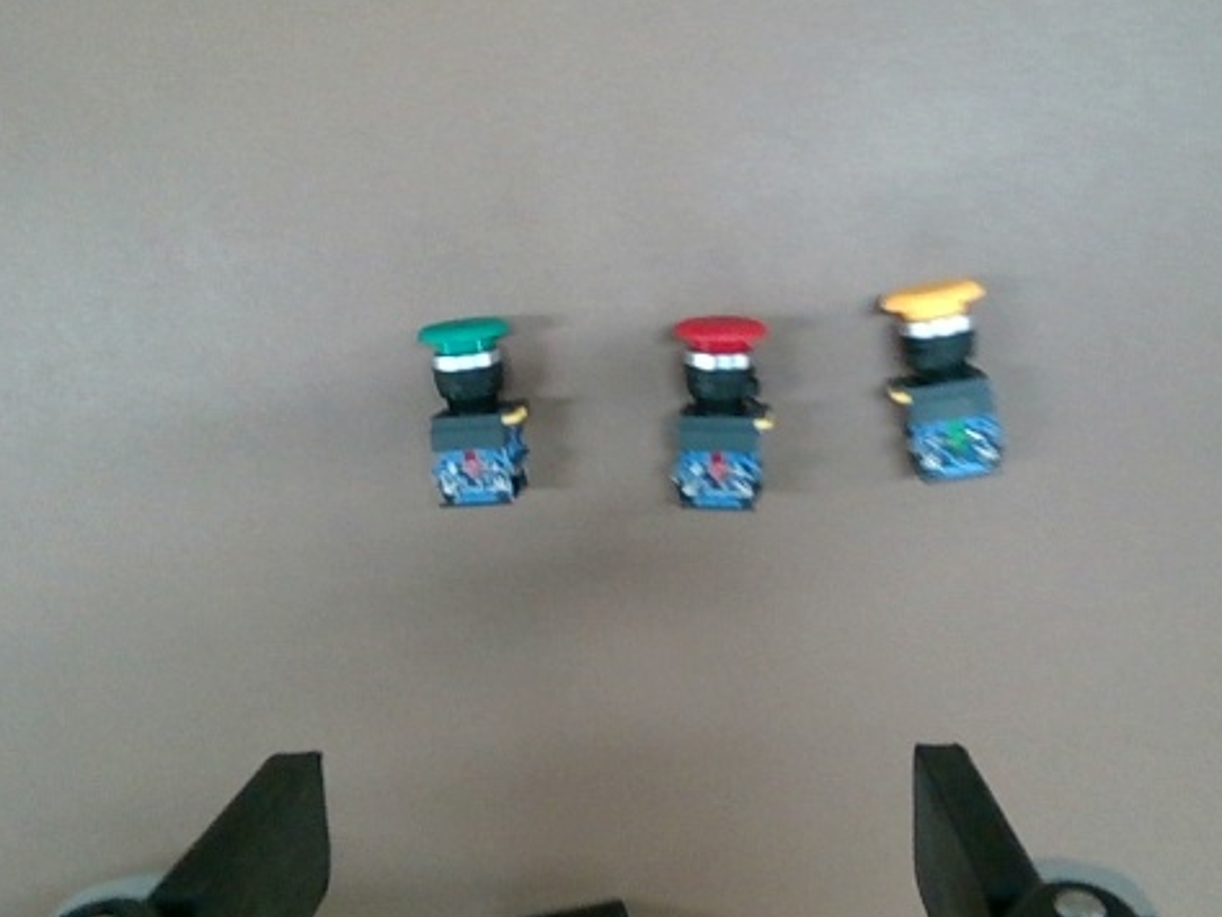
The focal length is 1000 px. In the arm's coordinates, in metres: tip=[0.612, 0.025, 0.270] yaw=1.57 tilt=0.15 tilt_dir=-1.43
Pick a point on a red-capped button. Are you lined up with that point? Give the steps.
Red-capped button: at (711, 334)
Where the gripper would land: (742, 464)
Error right in the picture ≈ -0.012 m
Error up in the picture ≈ 0.053 m
Picture right, in the arm's axes = (cos(yaw), sin(yaw)) = (cos(1.57), sin(1.57)) = (0.001, 1.000)
Picture up, in the arm's axes = (-sin(yaw), cos(yaw)) = (-1.000, 0.001)
Move = error right * picture right + error up * picture up = -0.012 * (0.001, 1.000) + 0.053 * (-1.000, 0.001) = (-0.053, -0.012) m
Goal = tip + move = (0.612, 0.025) + (-0.053, -0.012) = (0.559, 0.013) m
Length of the move = sqrt((-0.053)^2 + (-0.012)^2) = 0.054 m
Lined up (within 0.02 m)? 0.054 >= 0.02, so no
